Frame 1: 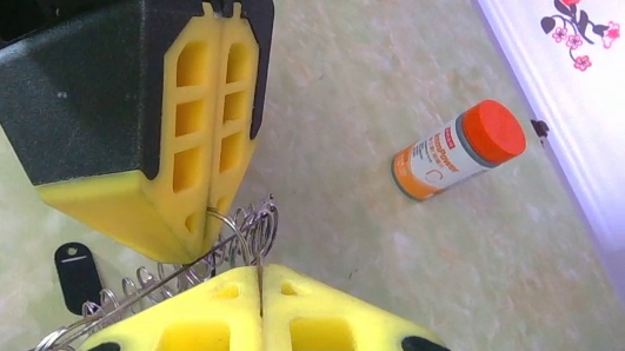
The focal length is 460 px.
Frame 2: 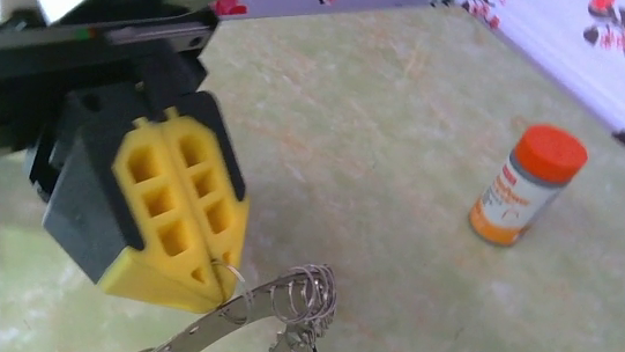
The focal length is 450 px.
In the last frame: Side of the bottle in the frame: right.
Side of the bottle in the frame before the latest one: right.
